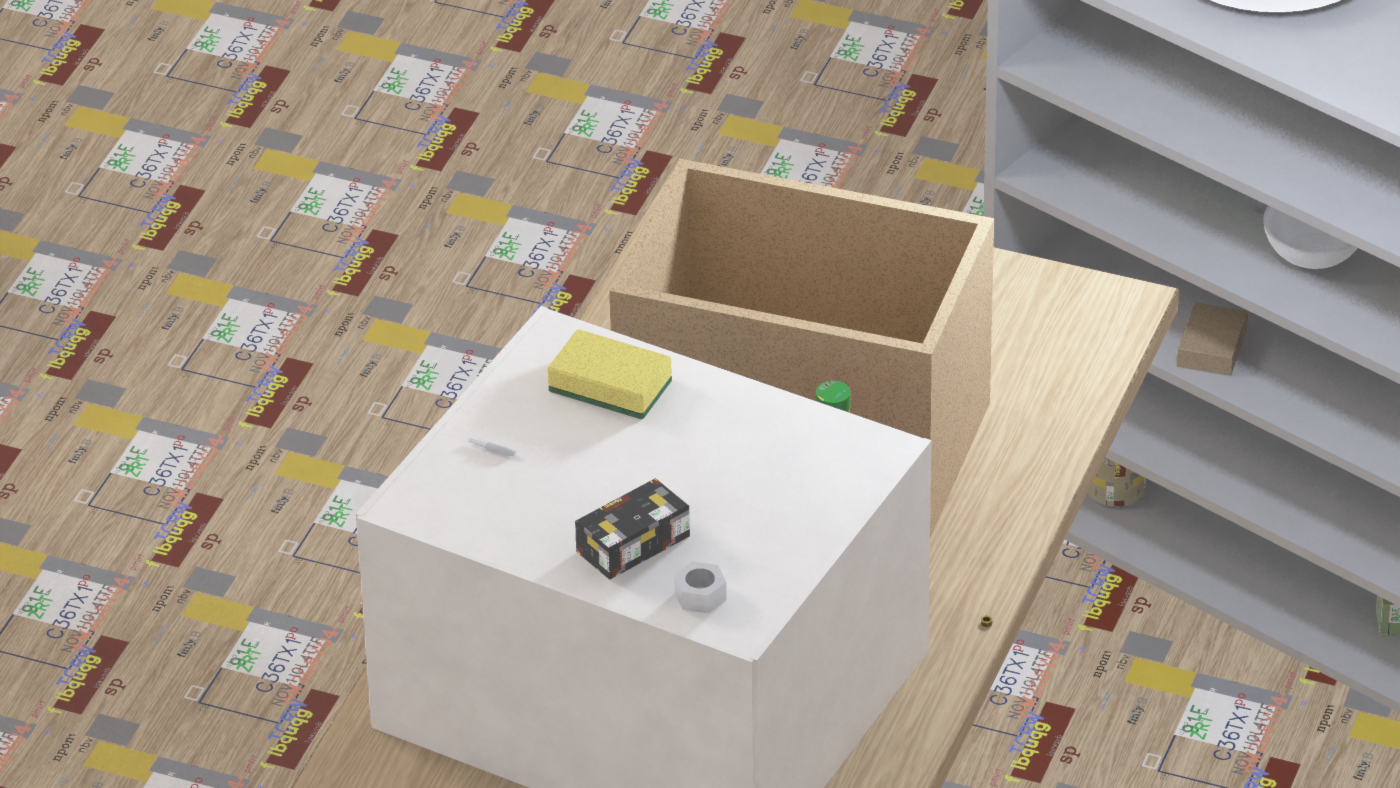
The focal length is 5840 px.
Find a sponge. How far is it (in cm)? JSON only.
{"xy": [610, 374], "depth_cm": 504.1}
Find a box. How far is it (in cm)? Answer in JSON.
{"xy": [632, 528], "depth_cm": 487.6}
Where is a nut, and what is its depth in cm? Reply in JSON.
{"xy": [698, 579], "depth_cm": 486.8}
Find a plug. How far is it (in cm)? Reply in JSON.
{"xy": [494, 447], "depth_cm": 500.2}
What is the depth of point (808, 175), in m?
6.952
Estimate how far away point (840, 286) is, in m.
5.377
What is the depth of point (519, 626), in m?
4.924
